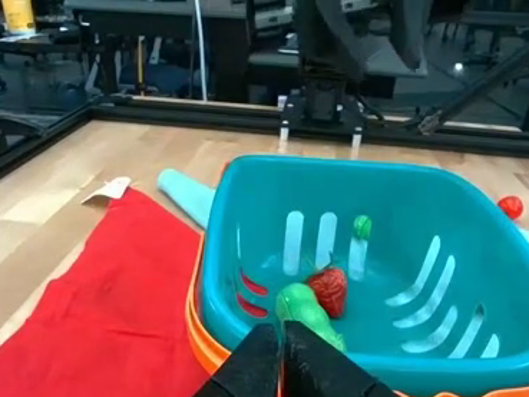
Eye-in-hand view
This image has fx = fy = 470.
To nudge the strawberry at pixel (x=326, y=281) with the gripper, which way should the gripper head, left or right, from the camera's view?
right
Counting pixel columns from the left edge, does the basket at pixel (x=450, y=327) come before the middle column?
no
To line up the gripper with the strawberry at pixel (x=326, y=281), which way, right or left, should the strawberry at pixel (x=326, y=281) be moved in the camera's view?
left
